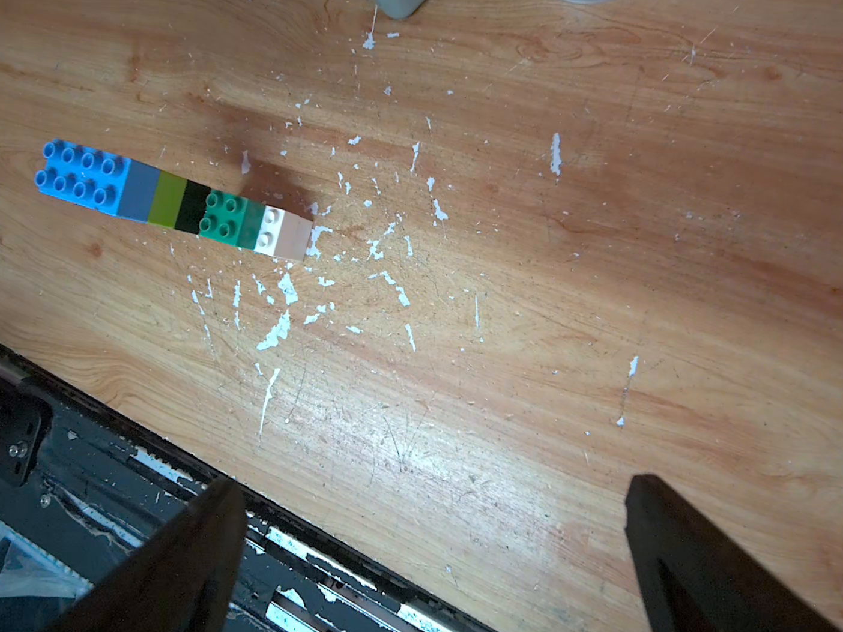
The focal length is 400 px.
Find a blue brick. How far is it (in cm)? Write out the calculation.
Position in the image: (92, 179)
Opposite edges: (45, 166), (153, 196)
Size in the image = √((153 - 45)² + (196 - 166)²) = 112 px
Real size ≈ 6.4 cm
Distance from the camera = focal length · real size / size in the image = 400 · 6.4 / 112 = 22.9 cm
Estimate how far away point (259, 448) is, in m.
0.318
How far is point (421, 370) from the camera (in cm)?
29.1
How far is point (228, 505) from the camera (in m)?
0.091
